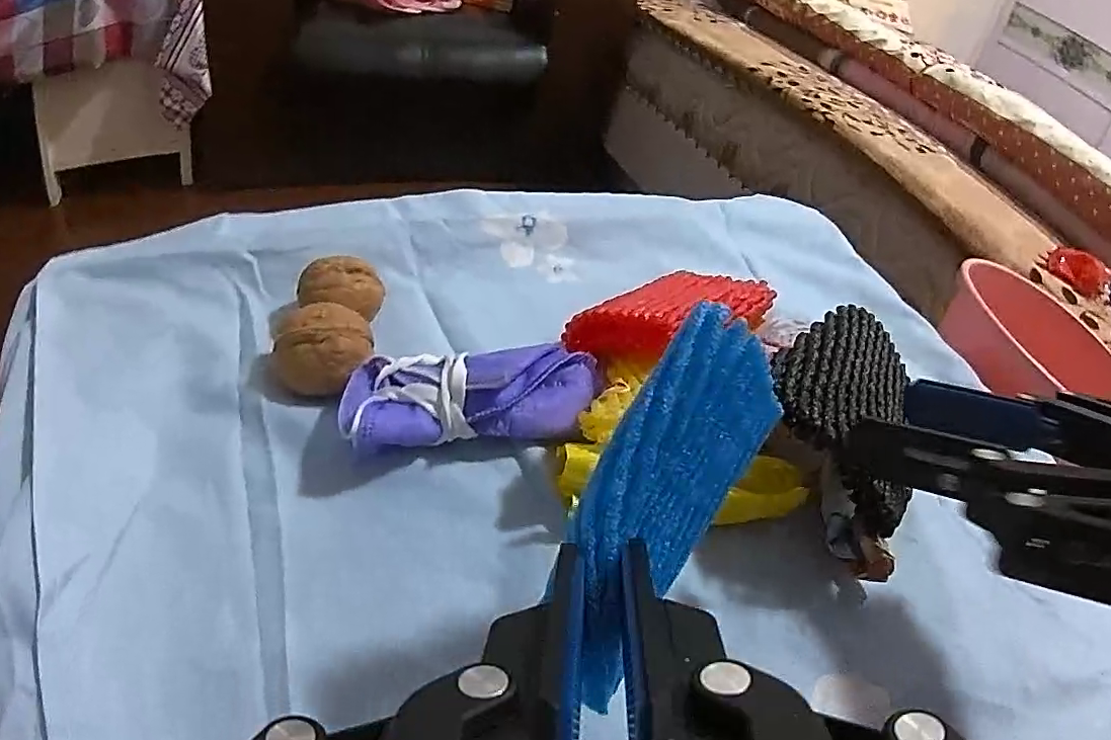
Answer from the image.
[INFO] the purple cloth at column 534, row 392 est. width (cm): 2.9
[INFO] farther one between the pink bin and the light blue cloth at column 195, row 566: pink bin
